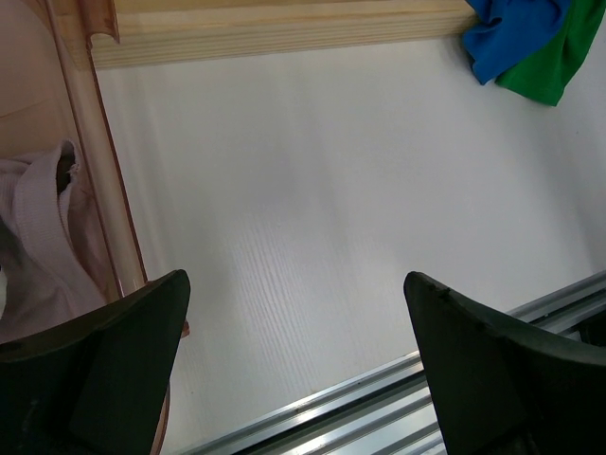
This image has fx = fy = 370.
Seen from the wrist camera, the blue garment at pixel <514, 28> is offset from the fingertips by 22.7cm right.
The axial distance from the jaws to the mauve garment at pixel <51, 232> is 6.5cm.
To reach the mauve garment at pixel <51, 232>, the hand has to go left.
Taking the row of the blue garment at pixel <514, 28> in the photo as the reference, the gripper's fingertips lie below it.
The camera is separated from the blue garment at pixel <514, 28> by 39.5cm.
